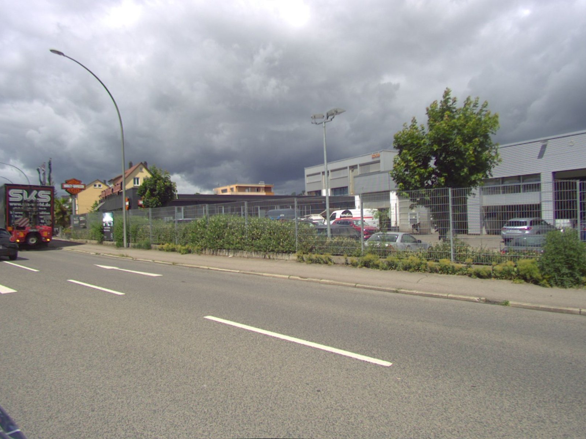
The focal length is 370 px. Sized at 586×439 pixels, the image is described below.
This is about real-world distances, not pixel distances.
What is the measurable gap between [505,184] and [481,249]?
1691 mm

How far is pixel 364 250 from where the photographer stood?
11.1 metres

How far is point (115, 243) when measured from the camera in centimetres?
2124

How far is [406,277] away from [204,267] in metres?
6.51

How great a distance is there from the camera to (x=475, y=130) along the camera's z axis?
35.9ft

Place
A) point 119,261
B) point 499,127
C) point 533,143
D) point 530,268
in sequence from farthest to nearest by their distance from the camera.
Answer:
point 533,143, point 119,261, point 499,127, point 530,268

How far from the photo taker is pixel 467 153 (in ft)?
35.4

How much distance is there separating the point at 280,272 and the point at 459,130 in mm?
7246

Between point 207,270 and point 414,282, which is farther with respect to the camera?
point 207,270

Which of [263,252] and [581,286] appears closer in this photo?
[581,286]

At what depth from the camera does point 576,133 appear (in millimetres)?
24080

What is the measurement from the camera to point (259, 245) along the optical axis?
13701mm

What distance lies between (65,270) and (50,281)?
2717mm

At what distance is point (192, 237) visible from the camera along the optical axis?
16428 millimetres

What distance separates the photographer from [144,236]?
19492 mm

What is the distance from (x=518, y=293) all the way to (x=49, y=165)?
137 ft

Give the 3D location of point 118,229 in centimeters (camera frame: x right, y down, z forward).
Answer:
(-1047, 56, 2138)

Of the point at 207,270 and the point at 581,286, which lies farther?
the point at 207,270

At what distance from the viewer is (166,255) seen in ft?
52.9

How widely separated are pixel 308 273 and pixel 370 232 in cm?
223

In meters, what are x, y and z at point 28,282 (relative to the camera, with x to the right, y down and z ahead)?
(-6.86, 1.59, 9.10)

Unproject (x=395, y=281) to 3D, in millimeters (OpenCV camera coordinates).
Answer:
(2405, 1429, 8814)

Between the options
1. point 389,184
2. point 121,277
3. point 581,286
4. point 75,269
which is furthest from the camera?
point 389,184
